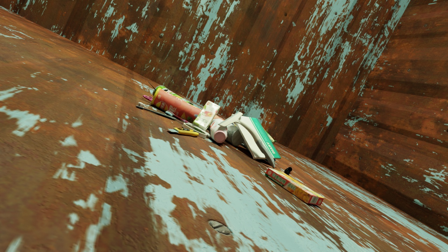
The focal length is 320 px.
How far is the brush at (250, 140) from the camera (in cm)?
133.2
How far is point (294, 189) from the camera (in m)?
0.879
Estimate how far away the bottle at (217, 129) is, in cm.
113.5
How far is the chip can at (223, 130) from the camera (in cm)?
131.6
